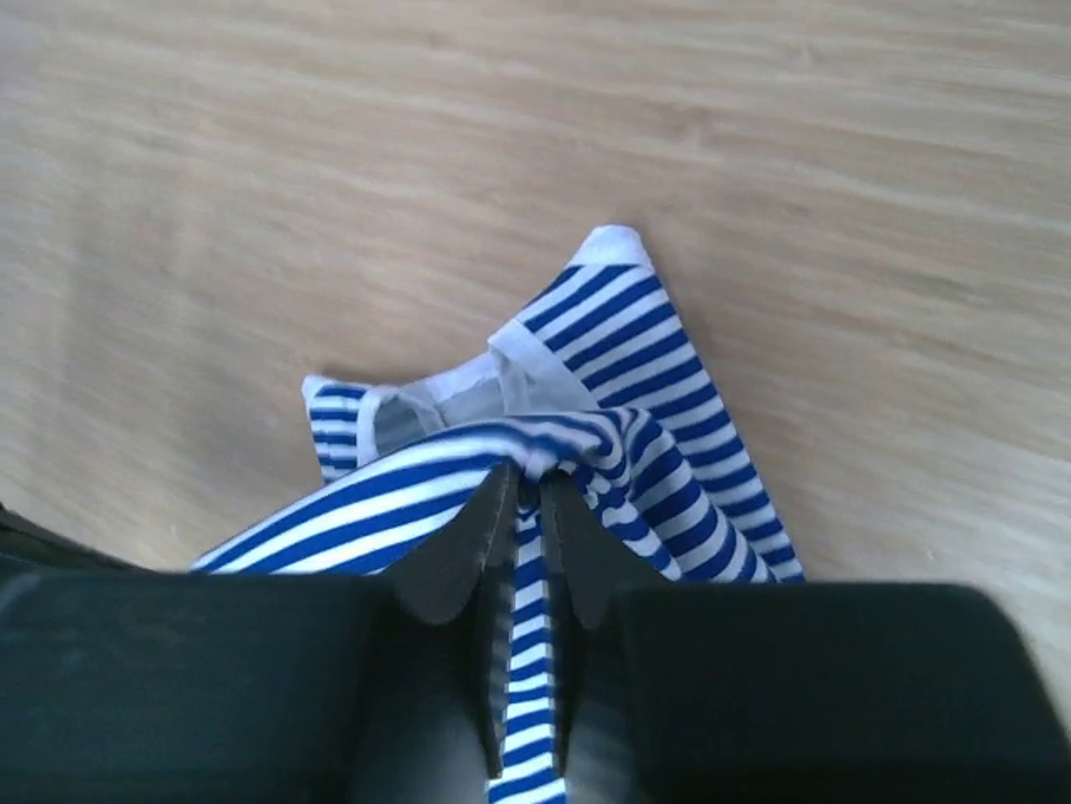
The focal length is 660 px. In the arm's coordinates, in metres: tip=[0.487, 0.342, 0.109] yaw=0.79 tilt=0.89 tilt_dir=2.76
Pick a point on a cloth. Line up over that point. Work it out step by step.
Cloth: at (593, 386)
Going straight down, the gripper lands at: (535, 476)
Error right in the picture ≈ -0.009 m, ignoring height (the point only appears right of the landing spot because of the viewpoint)
Error up in the picture ≈ 0.018 m
Picture right, in the arm's axes = (cos(yaw), sin(yaw)) = (cos(0.79), sin(0.79)) = (0.704, 0.710)
Picture up, in the arm's axes = (-sin(yaw), cos(yaw)) = (-0.710, 0.704)
Move = error right · picture right + error up · picture up = -0.009 · (0.704, 0.710) + 0.018 · (-0.710, 0.704) = (-0.019, 0.006) m
New position = tip + move = (0.487, 0.342) + (-0.019, 0.006) = (0.468, 0.348) m
Distance to move = √((-0.019)² + 0.006²) = 0.01992 m
Lined up before the move (within 0.02 m)? 0.01992 < 0.02, so yes
